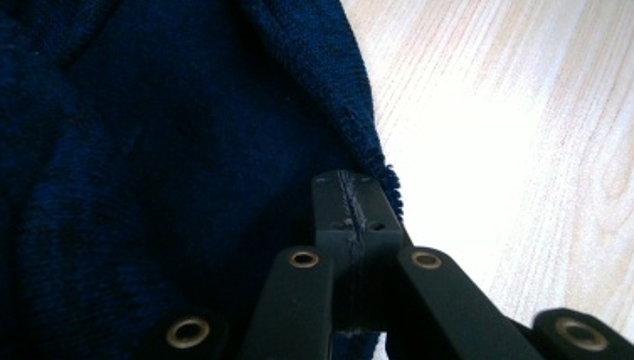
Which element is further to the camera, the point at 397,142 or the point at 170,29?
the point at 397,142

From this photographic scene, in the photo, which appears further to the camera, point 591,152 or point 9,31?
point 591,152

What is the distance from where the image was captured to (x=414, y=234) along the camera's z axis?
12.1 centimetres

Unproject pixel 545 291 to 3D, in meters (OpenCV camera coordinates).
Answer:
(0.077, 0.038, 0.124)

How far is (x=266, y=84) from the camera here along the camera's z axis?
10.8 centimetres

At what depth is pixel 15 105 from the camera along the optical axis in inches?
3.59

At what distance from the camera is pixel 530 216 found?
13.0cm

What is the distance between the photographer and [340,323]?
79 mm

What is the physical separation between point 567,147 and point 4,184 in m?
0.179

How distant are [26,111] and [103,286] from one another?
5.0 cm

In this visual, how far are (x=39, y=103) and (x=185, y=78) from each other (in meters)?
0.038

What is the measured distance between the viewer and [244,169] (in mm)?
101

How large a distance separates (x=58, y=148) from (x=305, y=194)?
0.214 ft

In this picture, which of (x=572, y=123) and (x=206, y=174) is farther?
(x=572, y=123)

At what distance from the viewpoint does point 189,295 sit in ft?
0.308

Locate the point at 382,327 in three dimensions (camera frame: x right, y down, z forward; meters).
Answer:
(0.014, 0.032, 0.080)

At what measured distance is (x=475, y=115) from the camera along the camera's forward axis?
13.5 centimetres

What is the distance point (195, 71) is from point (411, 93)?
0.246 feet

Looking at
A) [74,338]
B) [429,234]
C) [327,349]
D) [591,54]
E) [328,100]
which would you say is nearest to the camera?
[327,349]

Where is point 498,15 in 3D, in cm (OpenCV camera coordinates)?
(7.4, -6.7, 14.8)

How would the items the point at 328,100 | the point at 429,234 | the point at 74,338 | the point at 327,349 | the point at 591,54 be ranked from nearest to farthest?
the point at 327,349, the point at 74,338, the point at 328,100, the point at 429,234, the point at 591,54

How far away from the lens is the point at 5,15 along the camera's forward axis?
0.097 m

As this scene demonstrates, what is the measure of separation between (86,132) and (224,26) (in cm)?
5.0
